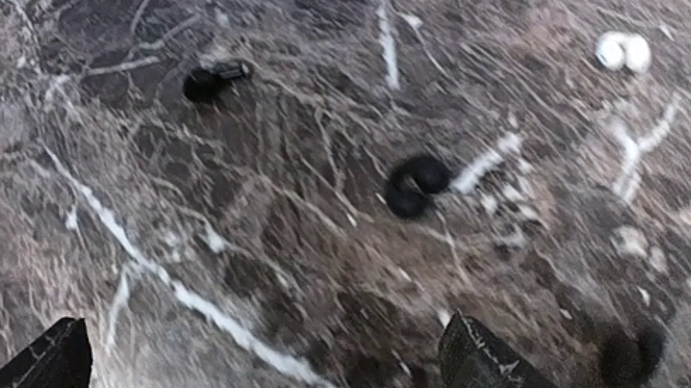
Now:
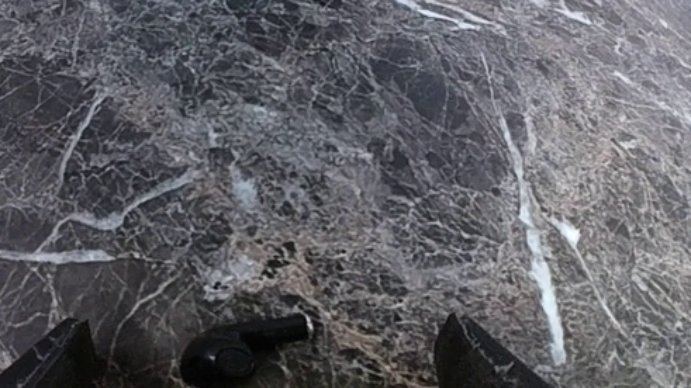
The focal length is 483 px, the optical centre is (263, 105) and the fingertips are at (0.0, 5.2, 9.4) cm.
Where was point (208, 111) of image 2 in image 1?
out of view
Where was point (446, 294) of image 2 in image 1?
[323, 53]
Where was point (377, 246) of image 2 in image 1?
[287, 34]
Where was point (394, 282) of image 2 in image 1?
[294, 49]
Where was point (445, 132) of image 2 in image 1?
out of view
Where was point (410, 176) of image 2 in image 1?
[311, 0]
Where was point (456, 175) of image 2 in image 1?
out of view
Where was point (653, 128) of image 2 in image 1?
out of view
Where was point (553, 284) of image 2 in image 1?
[395, 47]
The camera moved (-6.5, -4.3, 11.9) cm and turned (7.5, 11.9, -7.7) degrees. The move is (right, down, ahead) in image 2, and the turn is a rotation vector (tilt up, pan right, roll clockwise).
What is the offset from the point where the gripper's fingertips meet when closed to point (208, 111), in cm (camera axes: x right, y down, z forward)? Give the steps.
Match in image 1: out of view, so can't triangulate
Estimated depth ≈ 14.9 cm
Right of the camera = (x - centre x) × depth / focal length = (208 - 263) × 14.9 / 483 = -1.7 cm
Down from the camera = (y - centre y) × depth / focal length = (111 - 105) × 14.9 / 483 = 0.2 cm
Offset = (right, down, depth) - fingertips = (-1.7, 0.2, 14.9) - (0.0, 5.2, 9.4) = (-1.7, -5.0, 5.5) cm
If I closed now, would that point be between the fingertips? no
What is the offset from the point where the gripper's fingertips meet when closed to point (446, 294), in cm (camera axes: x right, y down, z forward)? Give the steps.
Match in image 1: (323, 53)
Lens distortion: too large to triangulate
Estimated depth ≈ 11.2 cm
Right of the camera ≈ 4.7 cm
Down from the camera ≈ 4.9 cm
Offset = (right, down, depth) - fingertips = (4.7, 4.9, 11.2) - (0.0, 5.2, 9.4) = (4.7, -0.3, 1.8) cm
If I closed now, would that point be between the fingertips? no
